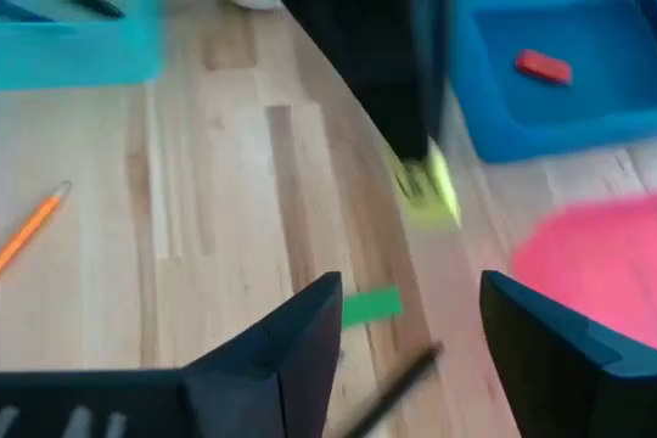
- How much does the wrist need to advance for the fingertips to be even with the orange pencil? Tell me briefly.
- The approach-axis offset between the TCP and the orange pencil is 15.4 cm.
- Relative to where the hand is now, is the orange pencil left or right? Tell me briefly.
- The lateral correction needed for the orange pencil is to the left.
